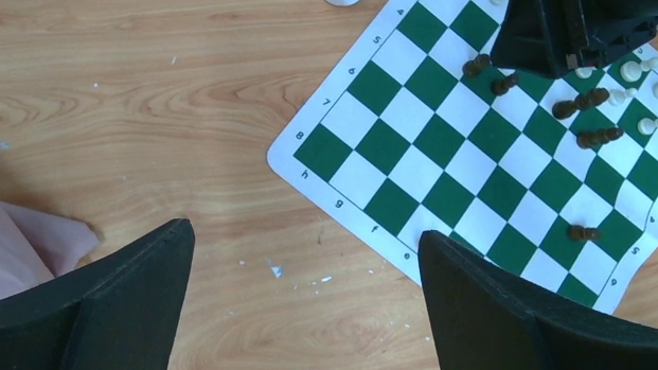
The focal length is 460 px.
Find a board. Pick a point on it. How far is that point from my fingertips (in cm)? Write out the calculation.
Where the fingertips would meet: at (303, 235), depth ≈ 14.9 cm
Board: at (418, 155), depth ≈ 40.0 cm
Ahead = object depth − fingertip depth = 40.0 − 14.9 = 25.1 cm
Right of the fingertips ≈ 9.9 cm
Down from the fingertips ≈ -3.9 cm
Distance = √(ahead² + right² + down²) = √(25.1² + 9.9² + (-3.9)²) = 27.3 cm
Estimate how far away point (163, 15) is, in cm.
37.9
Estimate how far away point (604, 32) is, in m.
0.251
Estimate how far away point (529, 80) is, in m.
0.426
